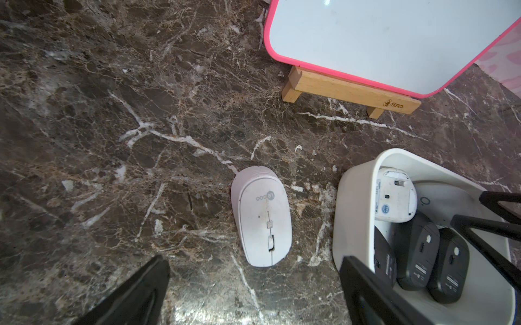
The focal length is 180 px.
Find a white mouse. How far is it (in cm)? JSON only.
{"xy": [259, 198], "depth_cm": 18.0}
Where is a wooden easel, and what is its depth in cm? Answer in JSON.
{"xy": [308, 81], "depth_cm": 19.6}
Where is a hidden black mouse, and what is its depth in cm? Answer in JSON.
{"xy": [445, 285], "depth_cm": 23.1}
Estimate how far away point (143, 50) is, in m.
0.20
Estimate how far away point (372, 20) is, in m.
0.18
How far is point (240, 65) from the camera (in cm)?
23.7
